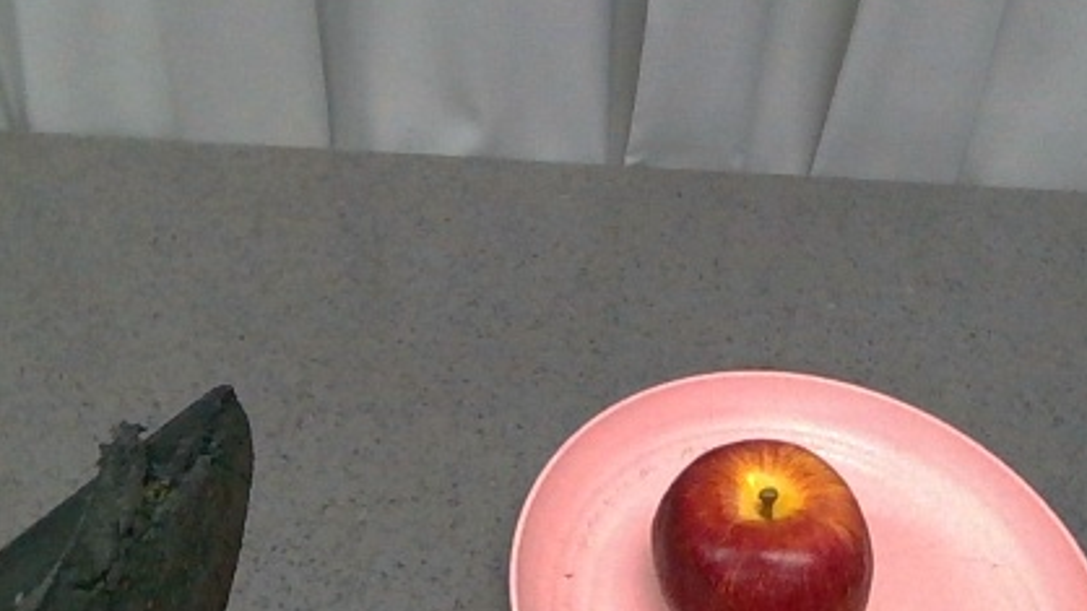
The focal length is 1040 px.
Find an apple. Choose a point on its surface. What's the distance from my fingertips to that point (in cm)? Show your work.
Where the fingertips would meet: at (680, 420), depth ≈ 10.2 cm
Apple: at (760, 529), depth ≈ 35.3 cm
Forward = object depth - fingertip depth = 35.3 - 10.2 = 25.1 cm
Right of the fingertips ≈ 5.3 cm
Down from the fingertips ≈ 8.3 cm
Distance = √(forward² + right² + down²) = √(25.1² + 5.3² + 8.3²) = 27.0 cm
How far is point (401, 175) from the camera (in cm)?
68.6
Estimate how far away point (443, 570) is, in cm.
42.2
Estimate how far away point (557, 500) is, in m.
0.428
